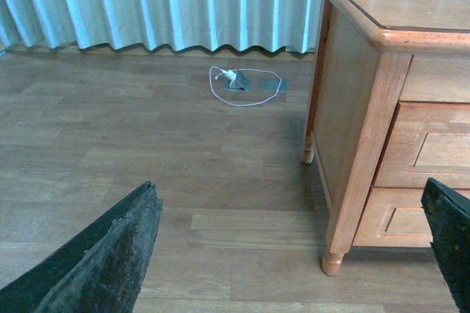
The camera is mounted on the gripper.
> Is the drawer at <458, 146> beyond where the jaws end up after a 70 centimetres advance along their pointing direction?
no
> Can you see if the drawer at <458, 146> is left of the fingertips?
no
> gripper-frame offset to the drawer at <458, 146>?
27.4 centimetres to the right, 17.3 centimetres down, 29.4 centimetres forward
